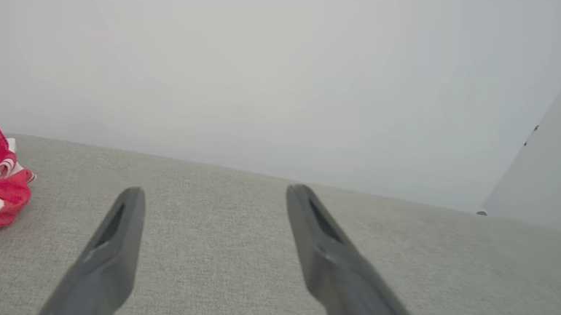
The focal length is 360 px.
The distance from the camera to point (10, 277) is 22.4 centimetres.
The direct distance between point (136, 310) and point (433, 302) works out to 24.0 centimetres.
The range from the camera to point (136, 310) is 23.5 centimetres.
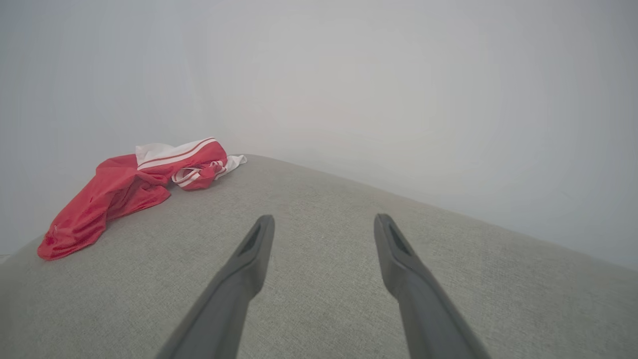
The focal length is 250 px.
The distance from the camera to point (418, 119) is 50.6 centimetres.
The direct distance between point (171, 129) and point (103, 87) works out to 23.8 centimetres.
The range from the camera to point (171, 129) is 91.6 centimetres.
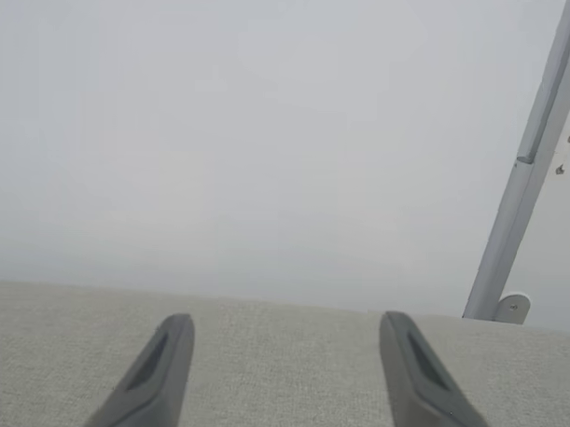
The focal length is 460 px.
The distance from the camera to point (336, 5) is 45.3 centimetres.
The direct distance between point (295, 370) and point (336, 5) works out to 33.8 centimetres.
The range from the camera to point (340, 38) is 46.5 centimetres.
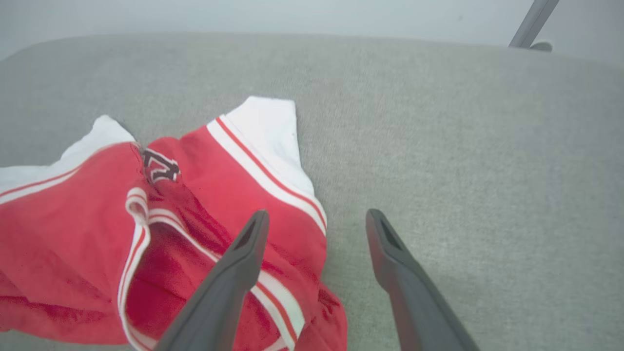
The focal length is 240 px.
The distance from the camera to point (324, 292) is 15.8 centimetres.
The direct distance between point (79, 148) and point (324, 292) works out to 28.7 centimetres.
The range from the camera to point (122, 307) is 11.8 centimetres.
